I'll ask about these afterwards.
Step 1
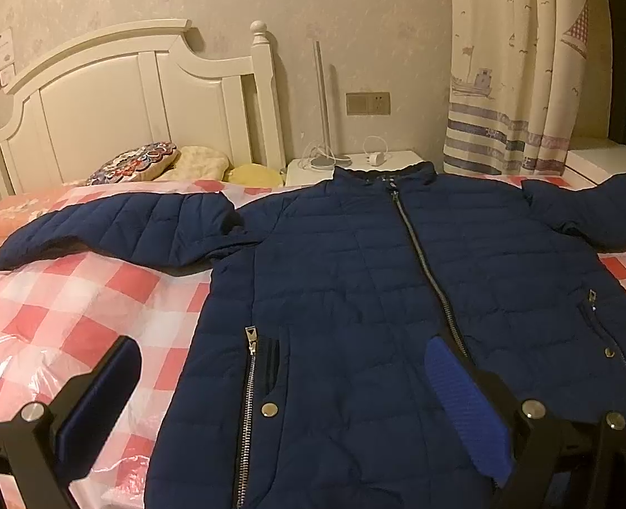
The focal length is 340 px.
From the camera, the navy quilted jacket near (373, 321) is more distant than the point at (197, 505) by 14 cm.
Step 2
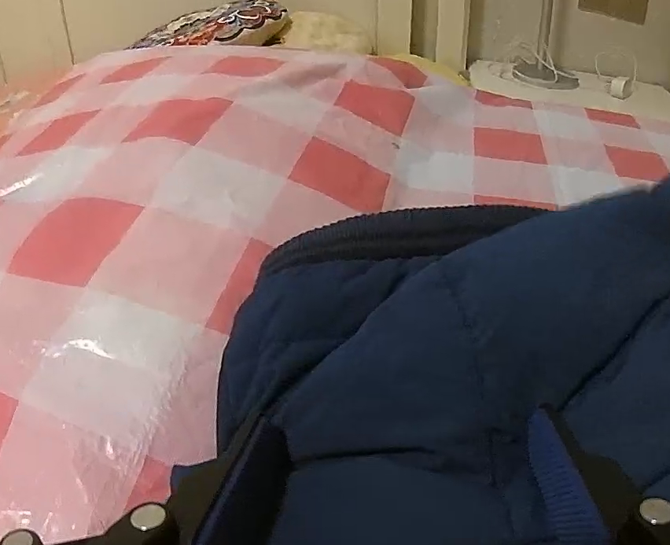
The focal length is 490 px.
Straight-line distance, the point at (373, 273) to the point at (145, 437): 9 cm.
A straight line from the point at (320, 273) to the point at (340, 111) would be 21 cm long.
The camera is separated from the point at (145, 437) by 14 cm.
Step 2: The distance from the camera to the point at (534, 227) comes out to 14 cm.
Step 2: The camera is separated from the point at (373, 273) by 15 cm.
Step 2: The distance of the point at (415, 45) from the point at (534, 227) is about 100 cm.
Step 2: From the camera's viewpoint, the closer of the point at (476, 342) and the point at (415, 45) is the point at (476, 342).
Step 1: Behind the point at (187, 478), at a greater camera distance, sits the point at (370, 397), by 6 cm.
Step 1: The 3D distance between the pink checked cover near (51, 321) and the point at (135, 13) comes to 125 cm.
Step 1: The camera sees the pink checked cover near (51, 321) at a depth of 30 cm.
